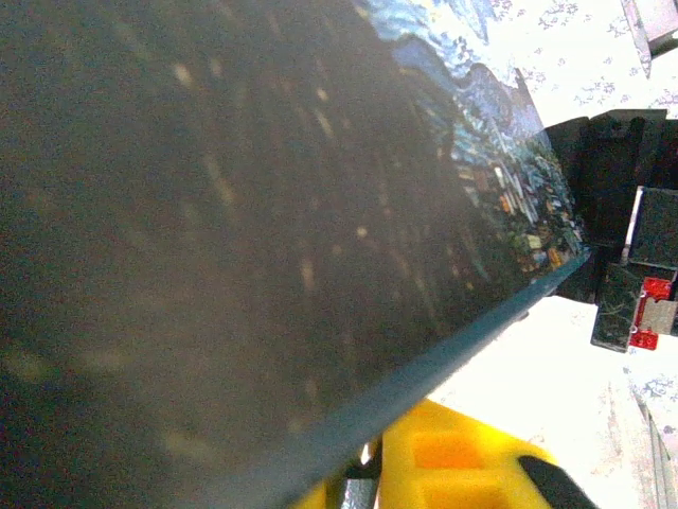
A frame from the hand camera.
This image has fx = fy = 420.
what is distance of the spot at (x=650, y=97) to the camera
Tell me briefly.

Roughly 50.1 cm from the viewpoint.

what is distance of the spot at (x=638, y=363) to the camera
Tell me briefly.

Roughly 55.1 cm from the viewpoint.

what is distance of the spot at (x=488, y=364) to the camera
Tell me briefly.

Roughly 21.8 cm from the viewpoint.

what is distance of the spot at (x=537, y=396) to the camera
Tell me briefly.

Roughly 25.6 cm from the viewpoint.

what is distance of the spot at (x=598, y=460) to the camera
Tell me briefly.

Roughly 30.9 cm from the viewpoint.

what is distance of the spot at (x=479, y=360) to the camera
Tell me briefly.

Roughly 21.0 cm from the viewpoint.

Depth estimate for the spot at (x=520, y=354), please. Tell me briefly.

25.9 cm or so.

